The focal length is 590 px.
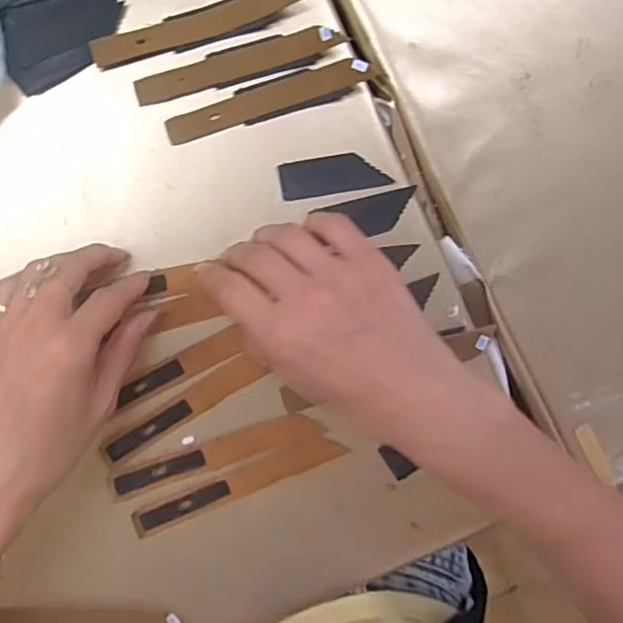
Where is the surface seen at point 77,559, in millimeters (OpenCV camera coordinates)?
(-137, 141, 353)

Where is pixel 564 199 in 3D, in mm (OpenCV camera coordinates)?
(150, -71, 388)

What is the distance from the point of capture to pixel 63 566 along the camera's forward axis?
13.85 inches

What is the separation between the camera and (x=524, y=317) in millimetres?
387

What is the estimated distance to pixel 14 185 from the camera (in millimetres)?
324

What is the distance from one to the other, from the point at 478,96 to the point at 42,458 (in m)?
0.316

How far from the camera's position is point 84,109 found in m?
0.325

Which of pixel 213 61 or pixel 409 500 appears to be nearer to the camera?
pixel 213 61

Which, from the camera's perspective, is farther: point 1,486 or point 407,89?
point 407,89

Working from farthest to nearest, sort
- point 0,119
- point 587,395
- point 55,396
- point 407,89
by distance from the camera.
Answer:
point 587,395 > point 407,89 > point 0,119 > point 55,396

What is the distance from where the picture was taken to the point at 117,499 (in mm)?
353

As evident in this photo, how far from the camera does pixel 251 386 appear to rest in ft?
1.188

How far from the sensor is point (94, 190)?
0.332m

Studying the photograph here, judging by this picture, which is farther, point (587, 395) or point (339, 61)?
point (587, 395)

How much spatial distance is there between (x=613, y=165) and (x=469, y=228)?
10.0cm

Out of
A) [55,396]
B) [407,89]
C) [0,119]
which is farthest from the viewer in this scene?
[407,89]

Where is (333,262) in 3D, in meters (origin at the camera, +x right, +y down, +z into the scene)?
(0.009, -0.025, 0.291)

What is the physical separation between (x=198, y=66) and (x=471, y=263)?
0.203 m

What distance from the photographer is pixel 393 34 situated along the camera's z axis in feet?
1.157

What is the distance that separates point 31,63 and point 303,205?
0.182 meters

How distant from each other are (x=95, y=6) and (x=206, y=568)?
0.335 m

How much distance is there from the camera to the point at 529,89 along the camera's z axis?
14.64 inches
